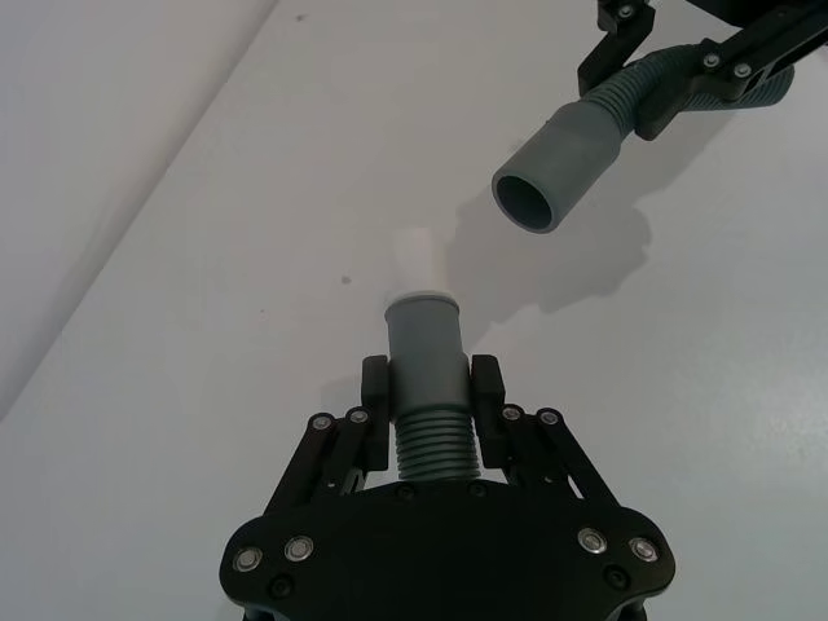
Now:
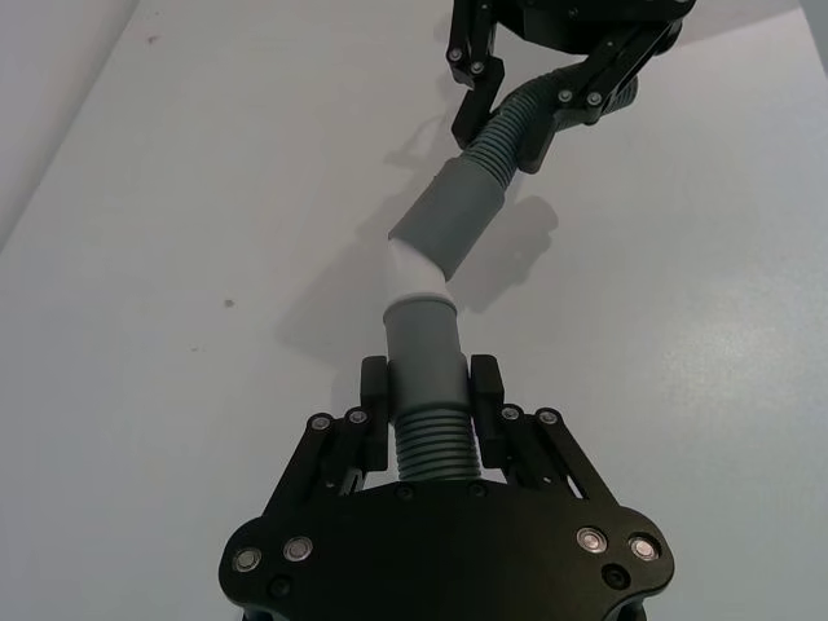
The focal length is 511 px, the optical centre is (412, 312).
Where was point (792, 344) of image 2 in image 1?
out of view
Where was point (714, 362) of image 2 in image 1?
out of view
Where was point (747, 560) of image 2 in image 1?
out of view
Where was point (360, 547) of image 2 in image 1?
on the gripper
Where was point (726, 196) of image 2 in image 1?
out of view
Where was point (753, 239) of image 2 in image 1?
out of view
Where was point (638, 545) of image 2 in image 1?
on the gripper
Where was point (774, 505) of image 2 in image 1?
out of view
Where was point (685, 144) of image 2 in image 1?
out of view
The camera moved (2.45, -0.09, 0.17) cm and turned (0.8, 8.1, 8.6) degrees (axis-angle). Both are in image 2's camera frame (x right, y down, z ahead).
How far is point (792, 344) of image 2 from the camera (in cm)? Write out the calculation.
Match in image 1: out of view, so can't triangulate
Estimated depth ~ 23.7 cm
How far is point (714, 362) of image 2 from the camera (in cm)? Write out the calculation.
Match in image 1: out of view, so can't triangulate
Estimated depth ~ 23.1 cm
